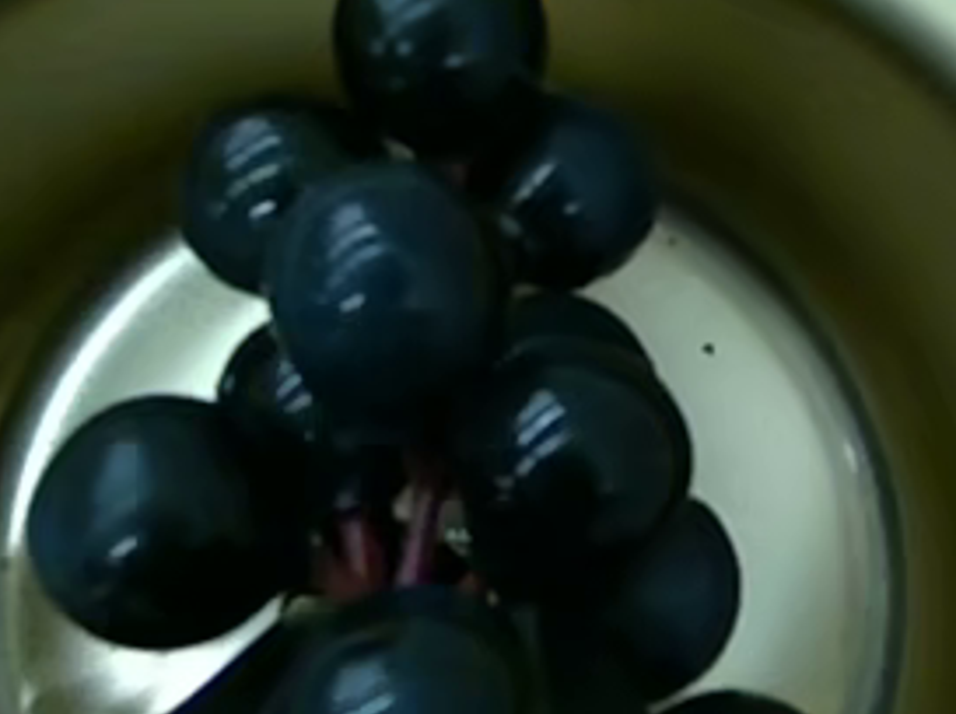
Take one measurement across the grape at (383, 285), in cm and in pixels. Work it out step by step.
Physical span ≈ 2.0 cm
Edges: (383, 169), (383, 425)
Span in the image = 425 - 169 = 256 px
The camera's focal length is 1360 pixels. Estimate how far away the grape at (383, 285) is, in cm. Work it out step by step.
Distance = focal length × physical span / span in the image = 1360 × 2.0 / 256 = 10.6 cm
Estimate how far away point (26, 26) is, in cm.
12.5
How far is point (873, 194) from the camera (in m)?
0.14
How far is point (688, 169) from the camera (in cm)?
16.9
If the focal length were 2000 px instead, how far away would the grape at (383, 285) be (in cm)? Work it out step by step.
Distance = focal length × physical span / span in the image = 2000 × 2.0 / 256 = 15.6 cm
